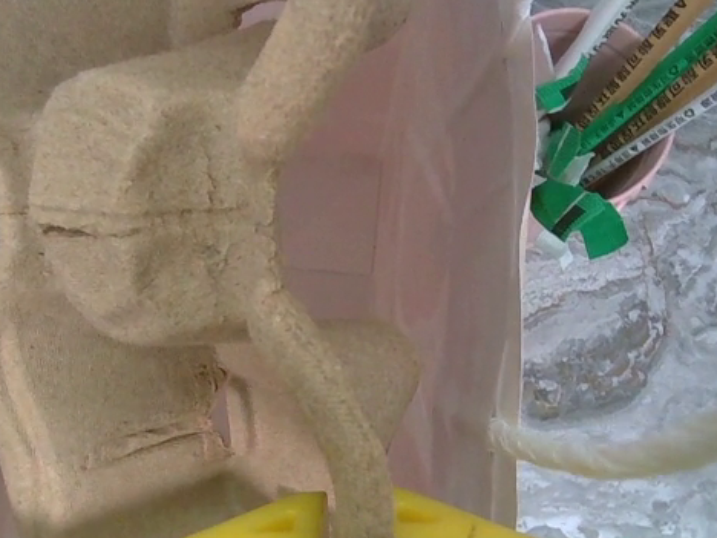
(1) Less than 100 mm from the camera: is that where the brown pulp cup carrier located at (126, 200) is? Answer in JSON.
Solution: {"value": true}
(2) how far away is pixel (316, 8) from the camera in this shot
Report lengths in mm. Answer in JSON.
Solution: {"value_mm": 64}
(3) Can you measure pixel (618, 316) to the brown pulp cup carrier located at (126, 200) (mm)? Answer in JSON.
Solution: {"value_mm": 366}
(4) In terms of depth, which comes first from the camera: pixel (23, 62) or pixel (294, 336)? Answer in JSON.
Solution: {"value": "pixel (294, 336)"}
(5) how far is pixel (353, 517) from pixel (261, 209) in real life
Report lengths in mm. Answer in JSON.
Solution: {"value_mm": 38}
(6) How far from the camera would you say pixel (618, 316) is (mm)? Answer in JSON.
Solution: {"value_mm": 379}
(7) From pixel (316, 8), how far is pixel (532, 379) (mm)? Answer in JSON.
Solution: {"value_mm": 338}
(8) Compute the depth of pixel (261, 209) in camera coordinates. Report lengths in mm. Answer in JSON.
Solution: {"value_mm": 73}
